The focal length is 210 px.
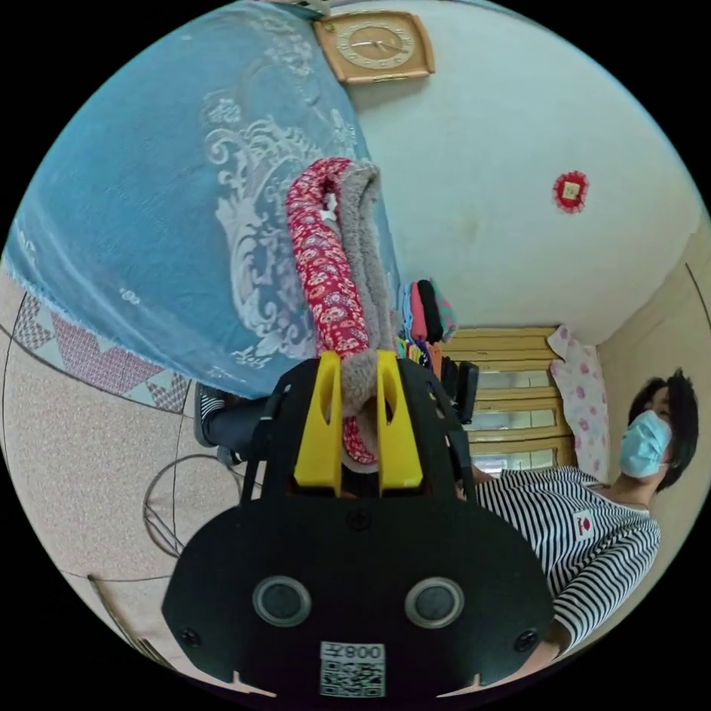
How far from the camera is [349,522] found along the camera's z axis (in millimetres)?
46

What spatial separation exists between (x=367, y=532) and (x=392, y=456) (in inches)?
1.17

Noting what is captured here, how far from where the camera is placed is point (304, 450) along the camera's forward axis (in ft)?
0.230

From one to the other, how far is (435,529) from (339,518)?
0.085 ft

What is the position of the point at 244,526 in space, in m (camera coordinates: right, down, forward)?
(-0.031, 0.047, 0.042)

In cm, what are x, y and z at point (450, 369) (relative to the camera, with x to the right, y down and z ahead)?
(67.5, 9.8, 141.1)

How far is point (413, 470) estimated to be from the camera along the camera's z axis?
0.210ft

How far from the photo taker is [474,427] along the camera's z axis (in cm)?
200.5

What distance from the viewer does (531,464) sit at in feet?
5.222

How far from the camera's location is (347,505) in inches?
1.94

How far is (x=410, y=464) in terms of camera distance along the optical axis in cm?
6.6

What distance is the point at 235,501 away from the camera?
887 mm

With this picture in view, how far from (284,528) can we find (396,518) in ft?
0.098

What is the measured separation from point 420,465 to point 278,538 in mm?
51

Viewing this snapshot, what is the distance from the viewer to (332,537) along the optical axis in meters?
0.042

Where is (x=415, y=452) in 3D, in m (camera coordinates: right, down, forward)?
(0.021, 0.035, 0.069)

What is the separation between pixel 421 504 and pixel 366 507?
0.015m
